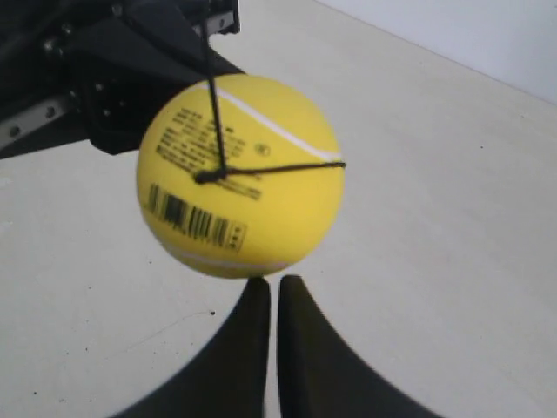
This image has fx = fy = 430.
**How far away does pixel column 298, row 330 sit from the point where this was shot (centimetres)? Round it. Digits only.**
9

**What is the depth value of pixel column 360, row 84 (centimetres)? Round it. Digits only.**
63

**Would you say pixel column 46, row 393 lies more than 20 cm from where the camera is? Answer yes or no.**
Yes.

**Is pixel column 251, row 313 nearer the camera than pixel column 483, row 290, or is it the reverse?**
pixel column 251, row 313

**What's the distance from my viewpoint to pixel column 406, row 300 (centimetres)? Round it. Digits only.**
36

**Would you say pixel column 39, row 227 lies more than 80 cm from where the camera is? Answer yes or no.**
No.

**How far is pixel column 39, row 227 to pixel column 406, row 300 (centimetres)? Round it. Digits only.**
36

